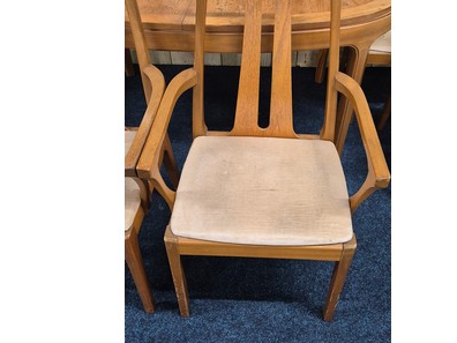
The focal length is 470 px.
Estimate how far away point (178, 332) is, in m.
1.517
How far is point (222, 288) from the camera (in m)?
1.636
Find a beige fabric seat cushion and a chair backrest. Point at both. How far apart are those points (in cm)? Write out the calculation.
Beige fabric seat cushion: at (263, 192), depth: about 133.1 cm
Chair backrest: at (278, 42), depth: about 144.8 cm
Gap across the image: about 44.5 cm
Depth gap = 144.8 - 133.1 = 11.7 cm
Distance = sqrt(gap across the image^2 + depth gap^2) = sqrt(44.5^2 + 11.7^2) = 46.0 cm
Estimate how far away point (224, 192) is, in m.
1.329
